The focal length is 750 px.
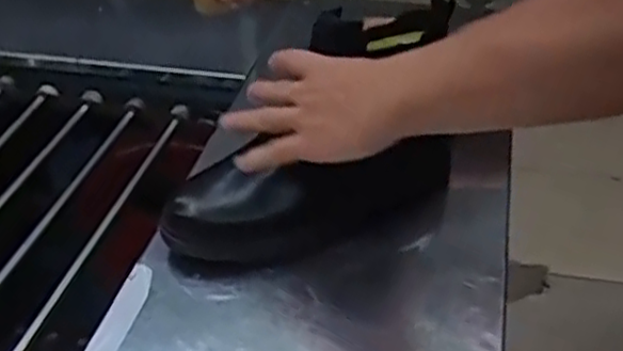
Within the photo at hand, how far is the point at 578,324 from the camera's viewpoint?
5.407ft

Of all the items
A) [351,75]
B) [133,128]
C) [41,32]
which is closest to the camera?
[351,75]

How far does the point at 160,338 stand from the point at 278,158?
0.160 m

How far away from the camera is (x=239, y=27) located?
3.758 ft

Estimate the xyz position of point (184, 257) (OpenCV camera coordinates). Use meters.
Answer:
(-0.105, 0.068, 0.626)

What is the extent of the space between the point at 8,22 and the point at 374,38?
25.42 inches

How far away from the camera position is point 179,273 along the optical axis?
62.7 cm

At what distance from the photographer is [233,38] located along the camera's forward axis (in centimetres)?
116.8

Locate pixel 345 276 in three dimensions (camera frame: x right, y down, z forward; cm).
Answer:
(2.8, 8.3, 61.7)

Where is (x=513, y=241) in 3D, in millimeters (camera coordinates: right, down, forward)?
(424, 139, 1571)

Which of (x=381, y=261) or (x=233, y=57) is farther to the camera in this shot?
(x=233, y=57)

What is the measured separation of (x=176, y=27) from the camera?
1.051 meters

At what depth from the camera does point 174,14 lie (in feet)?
3.465

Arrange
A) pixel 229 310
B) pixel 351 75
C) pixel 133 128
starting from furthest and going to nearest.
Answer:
pixel 133 128
pixel 229 310
pixel 351 75

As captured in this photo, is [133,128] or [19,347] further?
[133,128]

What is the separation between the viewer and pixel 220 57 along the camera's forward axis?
3.560 feet

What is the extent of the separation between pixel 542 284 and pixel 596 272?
0.119m

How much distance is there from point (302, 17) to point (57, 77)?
0.332 metres

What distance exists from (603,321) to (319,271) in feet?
4.036

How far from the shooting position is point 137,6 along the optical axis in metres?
1.028

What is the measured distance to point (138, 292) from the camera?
0.595 metres

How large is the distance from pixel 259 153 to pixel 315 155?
0.046 m
